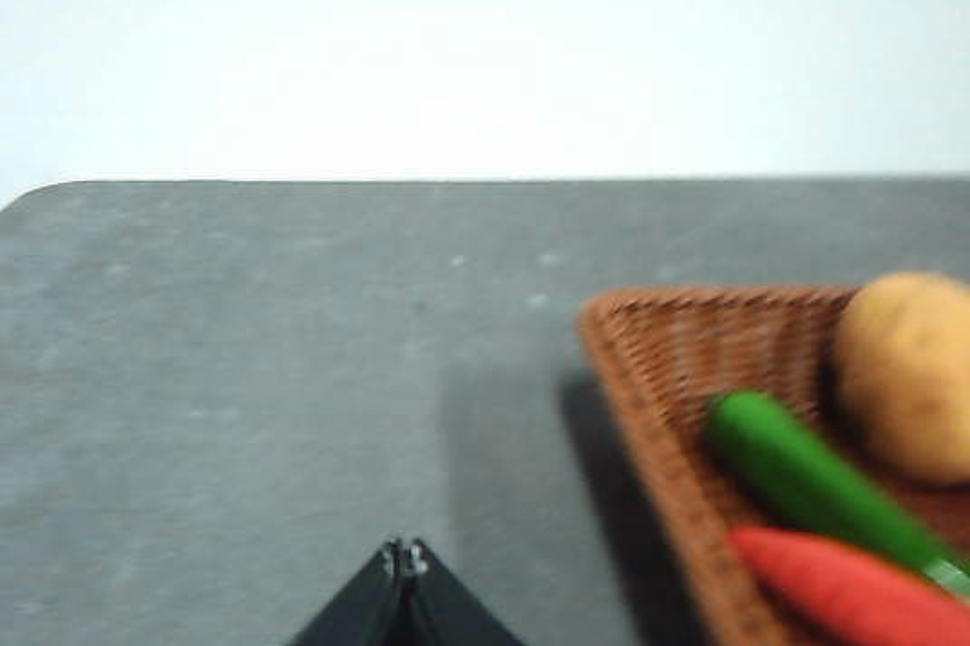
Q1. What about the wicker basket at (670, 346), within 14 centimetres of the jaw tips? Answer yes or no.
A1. No.

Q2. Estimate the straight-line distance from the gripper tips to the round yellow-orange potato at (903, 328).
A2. Approximately 11.6 inches.

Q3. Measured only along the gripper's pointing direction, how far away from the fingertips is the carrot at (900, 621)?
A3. Something like 4.2 inches.

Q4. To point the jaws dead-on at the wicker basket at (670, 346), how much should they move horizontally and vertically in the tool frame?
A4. Move 4.8 inches to the right and 1.5 inches down.

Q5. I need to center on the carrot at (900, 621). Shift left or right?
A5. Right for the carrot at (900, 621).

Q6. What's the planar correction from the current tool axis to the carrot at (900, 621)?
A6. The sideways and vertical offset from the gripper's axis to the carrot at (900, 621) is 5.9 inches to the right and 3.1 inches down.

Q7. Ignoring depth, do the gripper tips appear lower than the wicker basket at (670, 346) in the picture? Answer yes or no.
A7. Yes.

